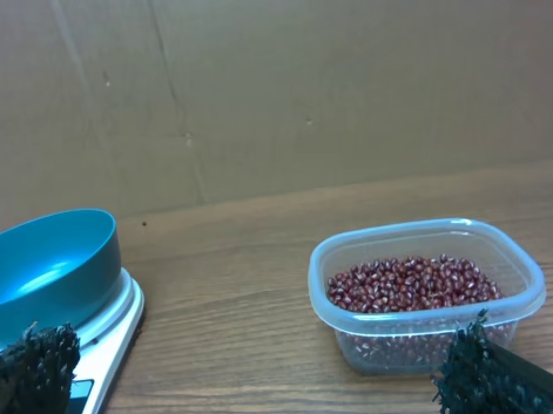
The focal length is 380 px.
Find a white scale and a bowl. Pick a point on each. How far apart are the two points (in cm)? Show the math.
White scale: pixel (107, 330), depth ≈ 35.5 cm
Bowl: pixel (391, 341), depth ≈ 25.4 cm
Difference in the image plane ≈ 23.3 cm
Depth difference = 35.5 − 25.4 = 10.1 cm
Straight-line distance = √(difference in the image plane² + depth difference²) = √(23.3² + 10.1²) = 25.4 cm
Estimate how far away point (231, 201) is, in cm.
64.4
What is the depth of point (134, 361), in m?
0.351
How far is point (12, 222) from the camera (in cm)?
69.0
